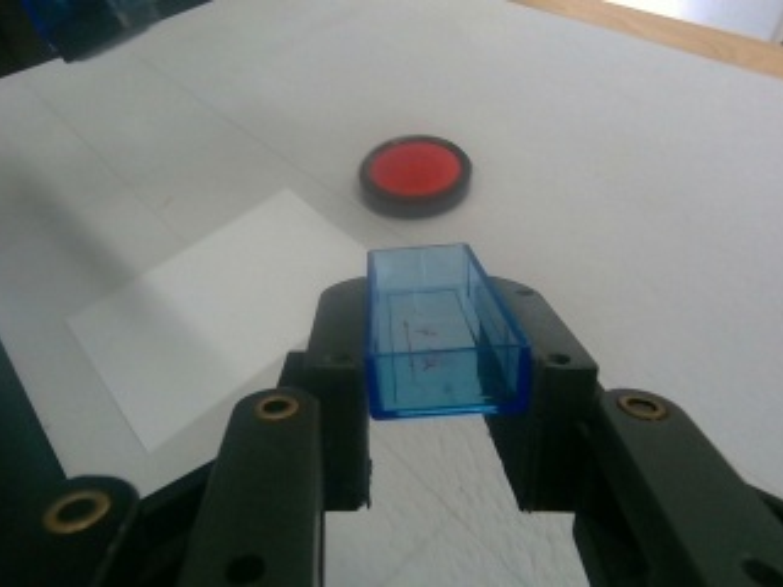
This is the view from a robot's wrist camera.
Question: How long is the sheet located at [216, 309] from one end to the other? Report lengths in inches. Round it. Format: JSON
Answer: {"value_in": 6}

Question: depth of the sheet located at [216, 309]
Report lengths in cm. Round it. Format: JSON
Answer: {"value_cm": 28}

